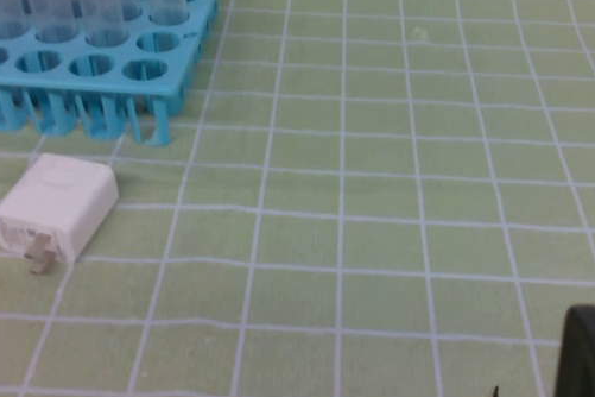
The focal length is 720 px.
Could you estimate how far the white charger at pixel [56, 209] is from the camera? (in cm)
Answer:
37.2 cm
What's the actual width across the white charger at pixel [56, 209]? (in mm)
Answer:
49 mm
